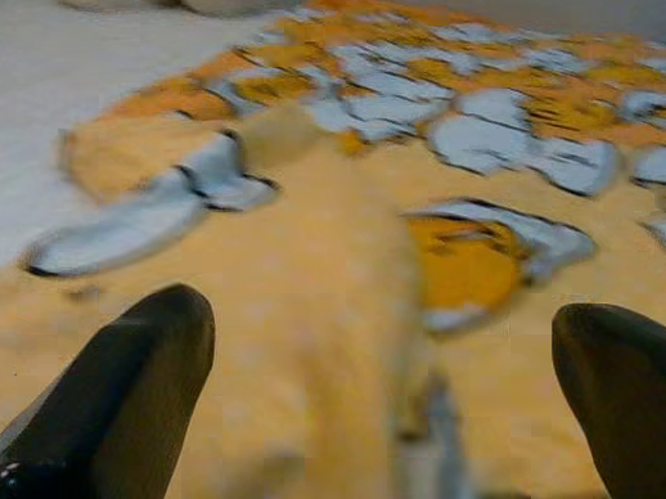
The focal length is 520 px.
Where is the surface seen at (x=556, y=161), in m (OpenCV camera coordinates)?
(0.214, -0.084, 0.497)

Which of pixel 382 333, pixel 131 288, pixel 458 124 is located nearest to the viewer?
pixel 382 333

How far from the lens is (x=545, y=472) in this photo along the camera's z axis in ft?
0.787

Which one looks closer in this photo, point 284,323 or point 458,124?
point 284,323

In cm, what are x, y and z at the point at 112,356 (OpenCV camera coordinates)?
(-3.0, 1.5, 7.2)

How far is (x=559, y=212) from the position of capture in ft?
1.353

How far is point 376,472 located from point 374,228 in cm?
14.1

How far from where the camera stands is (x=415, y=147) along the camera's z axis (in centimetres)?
51.5

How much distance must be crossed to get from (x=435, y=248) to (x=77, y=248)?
0.744 feet

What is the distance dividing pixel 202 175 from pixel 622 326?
0.320 m

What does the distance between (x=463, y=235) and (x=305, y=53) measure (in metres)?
0.585

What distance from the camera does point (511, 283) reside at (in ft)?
1.088

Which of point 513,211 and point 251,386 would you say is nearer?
point 251,386

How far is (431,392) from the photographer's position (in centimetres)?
24.5

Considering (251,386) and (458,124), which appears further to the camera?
(458,124)

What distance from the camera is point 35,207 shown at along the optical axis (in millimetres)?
387

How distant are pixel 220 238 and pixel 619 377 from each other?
261 millimetres

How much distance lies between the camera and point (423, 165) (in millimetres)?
480

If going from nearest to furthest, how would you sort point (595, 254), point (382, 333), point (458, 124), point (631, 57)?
point (382, 333) → point (595, 254) → point (458, 124) → point (631, 57)

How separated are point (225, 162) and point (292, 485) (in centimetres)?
23.2

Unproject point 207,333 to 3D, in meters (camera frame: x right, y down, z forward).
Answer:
(-0.025, 0.017, 0.105)

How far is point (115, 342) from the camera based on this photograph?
0.076 meters

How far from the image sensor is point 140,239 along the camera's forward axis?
32.1cm
